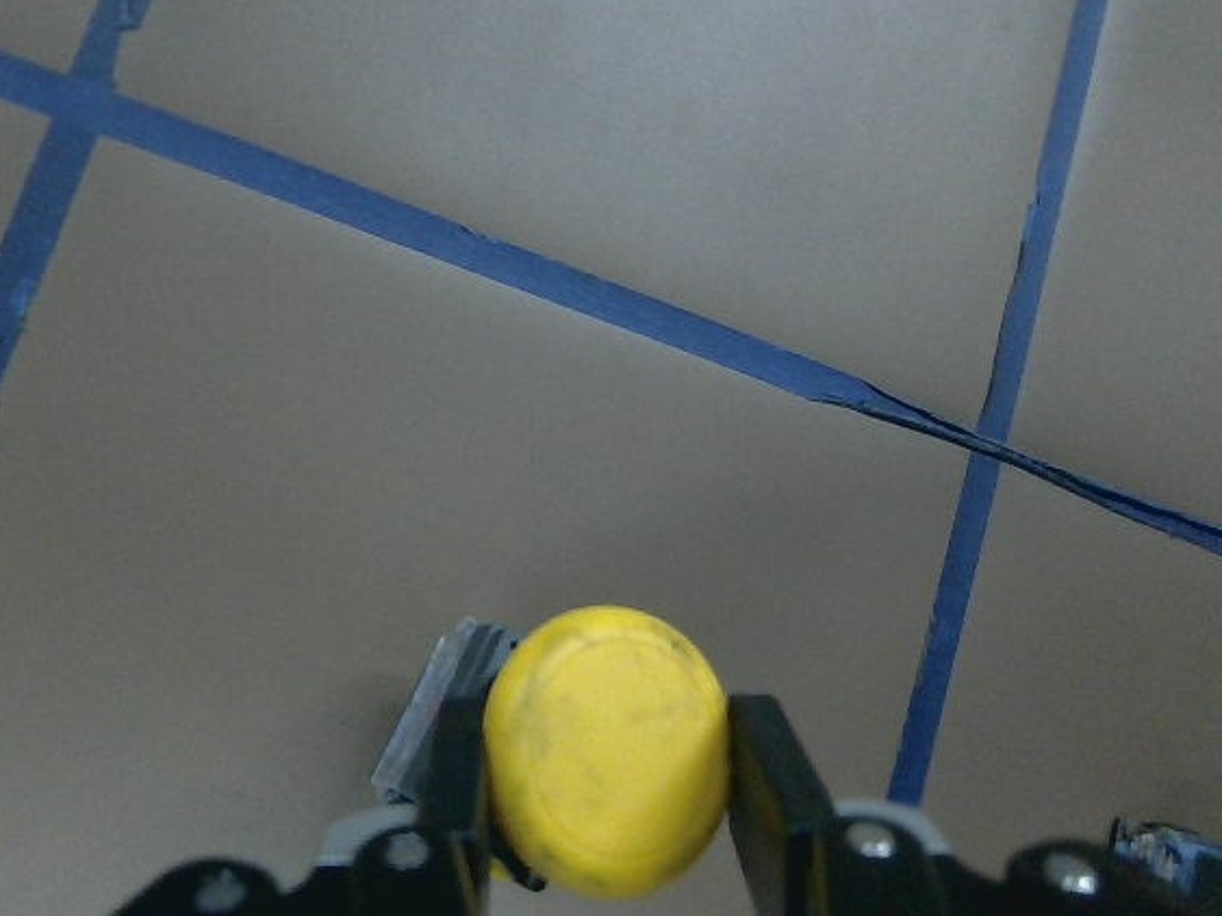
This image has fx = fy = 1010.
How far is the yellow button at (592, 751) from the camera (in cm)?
14.1
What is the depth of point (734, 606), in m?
0.249
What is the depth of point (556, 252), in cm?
24.2
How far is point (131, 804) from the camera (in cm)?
21.0
